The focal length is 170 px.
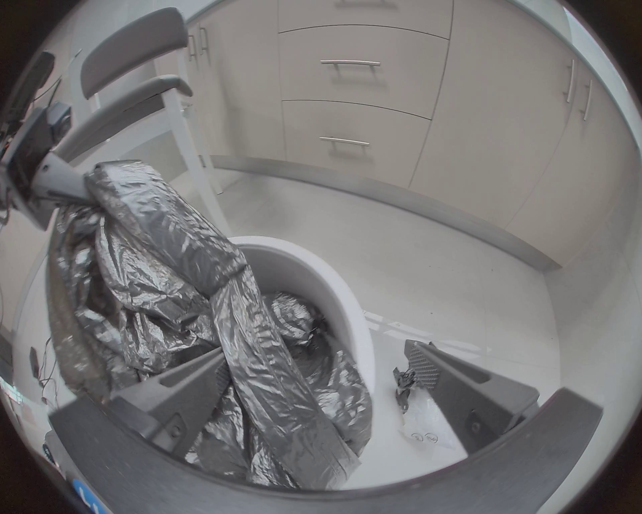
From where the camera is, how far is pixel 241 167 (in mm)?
788

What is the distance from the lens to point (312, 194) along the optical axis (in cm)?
65.6

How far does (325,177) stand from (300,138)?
0.621 feet

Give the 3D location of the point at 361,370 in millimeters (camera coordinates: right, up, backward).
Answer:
(27, -75, -101)

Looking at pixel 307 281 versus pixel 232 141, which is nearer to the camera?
pixel 307 281

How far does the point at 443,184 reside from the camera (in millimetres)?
429

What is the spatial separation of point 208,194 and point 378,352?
0.50m

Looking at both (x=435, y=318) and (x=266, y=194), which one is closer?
(x=435, y=318)

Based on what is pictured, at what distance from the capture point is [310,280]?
0.17 m

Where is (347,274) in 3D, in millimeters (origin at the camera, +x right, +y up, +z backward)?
(67, -43, -436)

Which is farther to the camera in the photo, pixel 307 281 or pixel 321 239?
pixel 321 239

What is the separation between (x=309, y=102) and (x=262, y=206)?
38.5 cm

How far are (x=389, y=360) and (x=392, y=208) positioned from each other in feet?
1.70

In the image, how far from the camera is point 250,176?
2.501 feet

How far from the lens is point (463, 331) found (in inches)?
13.16

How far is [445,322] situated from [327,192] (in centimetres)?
59.1

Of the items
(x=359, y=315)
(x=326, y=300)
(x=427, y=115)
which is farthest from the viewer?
(x=427, y=115)

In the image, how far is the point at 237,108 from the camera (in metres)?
0.49

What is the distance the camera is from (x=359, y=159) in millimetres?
498

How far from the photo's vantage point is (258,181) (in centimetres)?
72.7

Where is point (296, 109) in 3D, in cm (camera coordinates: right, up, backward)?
(-7.7, 46.5, -44.1)

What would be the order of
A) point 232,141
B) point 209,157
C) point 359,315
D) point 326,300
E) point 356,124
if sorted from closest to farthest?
point 359,315 → point 326,300 → point 356,124 → point 209,157 → point 232,141

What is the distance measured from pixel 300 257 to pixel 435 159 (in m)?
0.49
